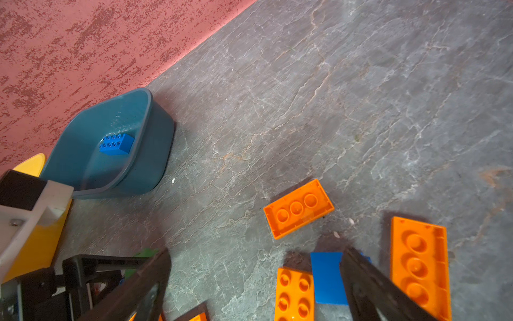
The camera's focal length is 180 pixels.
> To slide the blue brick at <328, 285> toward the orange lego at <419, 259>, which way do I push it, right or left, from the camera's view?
right
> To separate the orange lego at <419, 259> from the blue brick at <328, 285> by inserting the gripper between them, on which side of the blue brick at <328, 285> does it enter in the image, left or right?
right
